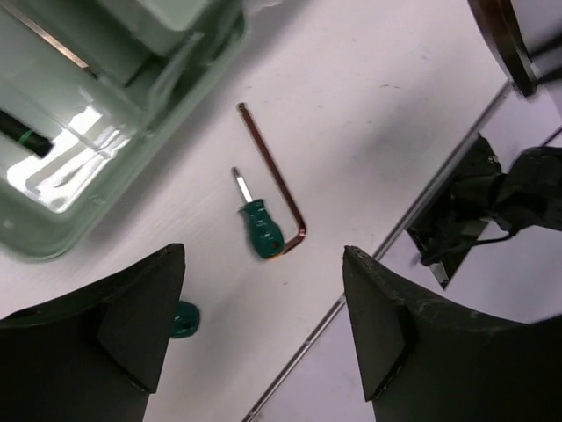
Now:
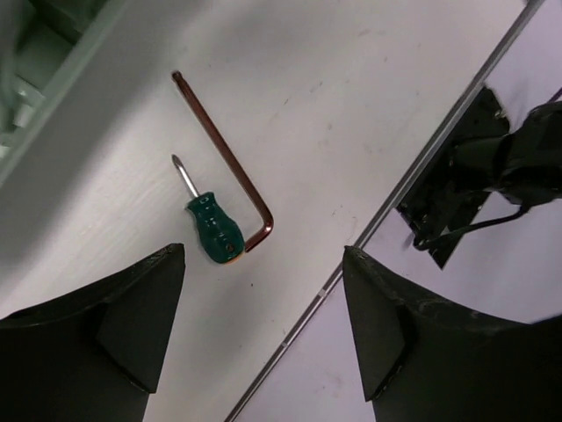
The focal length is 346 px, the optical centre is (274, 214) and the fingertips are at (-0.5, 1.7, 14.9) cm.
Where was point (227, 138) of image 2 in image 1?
[275, 157]
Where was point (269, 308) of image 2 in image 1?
[298, 306]
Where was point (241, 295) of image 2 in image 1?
[277, 291]
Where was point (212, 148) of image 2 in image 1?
[264, 164]
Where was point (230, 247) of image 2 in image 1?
[275, 245]
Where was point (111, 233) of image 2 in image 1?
[179, 226]
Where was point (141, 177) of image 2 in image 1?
[207, 182]
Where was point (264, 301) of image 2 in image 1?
[295, 299]
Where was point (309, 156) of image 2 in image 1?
[338, 179]
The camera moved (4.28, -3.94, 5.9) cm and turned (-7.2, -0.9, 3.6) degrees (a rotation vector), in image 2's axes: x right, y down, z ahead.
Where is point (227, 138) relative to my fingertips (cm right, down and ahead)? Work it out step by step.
Match in image 1: (275, 157)
Lens distortion: small
With the camera's turn undone = (275, 157) rotated by (7.2, 0.9, -3.6) degrees = (275, 111)
Shift in x = 275 − 227 = 48 px
Pixels from centre = 275 − 274 = 1 px
Depth = (focal length × move right − pixels from centre × move ahead) ÷ shift = (346 × 4.28 − 1 × 5.9) ÷ 48 = (1480.88 − 5.9) ÷ 48 = 1474.98 ÷ 48 = 30.7 cm
Right of the camera = (x − centre x) × depth ÷ focal length = (227 − 274) × 30.7 ÷ 346 = -4.2 cm
Down from the camera = (y − centre y) × depth ÷ focal length = (138 − 214) × 30.7 ÷ 346 = -6.7 cm
From the fingertips = (right, down, depth) − fingertips = (-4.2, -6.7, 30.7) − (-0.5, 1.7, 14.9) = (-3.7, -8.4, 15.8) cm
Between the fingers? no
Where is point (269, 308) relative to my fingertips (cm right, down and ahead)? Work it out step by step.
Match in image 1: (298, 306)
Lens distortion: small
With the camera's turn undone = (298, 306) rotated by (7.2, 0.9, -3.6) degrees = (307, 259)
Shift in y = 259 − 308 = -49 px
Pixels from centre = 259 − 214 = 45 px
Depth = (focal length × move down − pixels from centre × move ahead) ÷ shift = (346 × (-3.94) − 45 × 5.9) ÷ (-49) = (-1363.24 − 265.5) ÷ (-49) = -1628.74 ÷ (-49) = 33.2 cm
Right of the camera = (x − centre x) × depth ÷ focal length = (269 − 274) × 33.2 ÷ 346 = -0.5 cm
Down from the camera = (y − centre y) × depth ÷ focal length = (308 − 214) × 33.2 ÷ 346 = 9.0 cm
From the fingertips = (right, down, depth) − fingertips = (-0.5, 9.0, 33.2) − (-0.5, 1.7, 14.9) = (0.0, 7.3, 18.3) cm
Between the fingers? no
